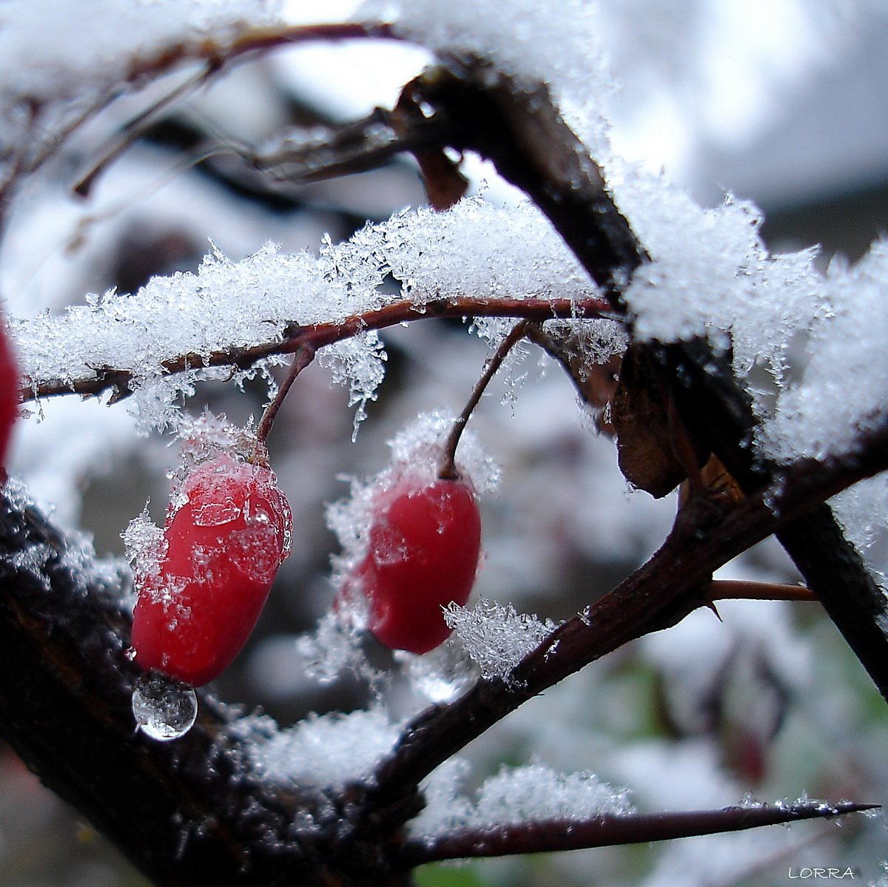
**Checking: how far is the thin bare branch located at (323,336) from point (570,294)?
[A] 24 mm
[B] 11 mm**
[B]

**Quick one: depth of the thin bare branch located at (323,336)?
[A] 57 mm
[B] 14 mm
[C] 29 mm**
[A]

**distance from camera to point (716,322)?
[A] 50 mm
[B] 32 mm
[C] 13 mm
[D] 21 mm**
[A]

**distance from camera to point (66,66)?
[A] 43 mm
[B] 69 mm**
[A]

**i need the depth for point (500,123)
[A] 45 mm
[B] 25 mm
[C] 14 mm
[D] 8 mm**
[A]

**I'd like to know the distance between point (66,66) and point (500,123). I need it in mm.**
15 mm

